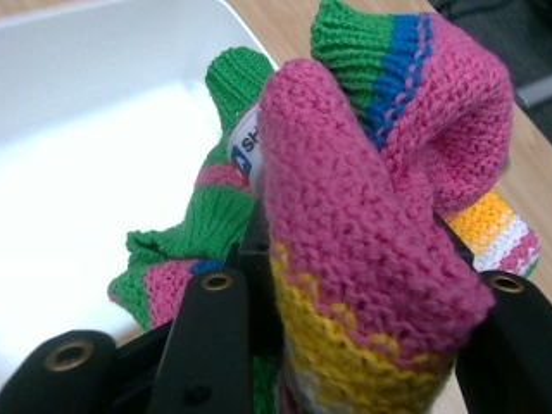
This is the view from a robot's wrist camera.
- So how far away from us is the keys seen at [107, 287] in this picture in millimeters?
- Not in this picture.
- Find a knitted cloth. Give the pixel, then the depth in millimeters.
- [368, 214], 62 millimetres
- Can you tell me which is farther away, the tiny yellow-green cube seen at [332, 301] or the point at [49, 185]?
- Not found.
- What's the z-distance of the point at [340, 57] from the camera in millimeters?
- 82 millimetres.
